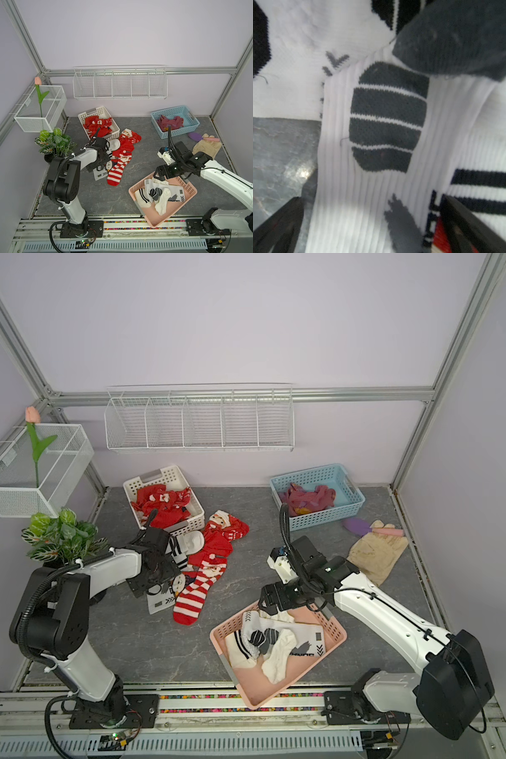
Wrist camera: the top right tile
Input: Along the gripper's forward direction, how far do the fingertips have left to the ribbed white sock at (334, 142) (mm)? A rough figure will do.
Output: 8 millimeters.
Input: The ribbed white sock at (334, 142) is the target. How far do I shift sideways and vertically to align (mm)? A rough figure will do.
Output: Left 20 millimeters; up 42 millimeters.
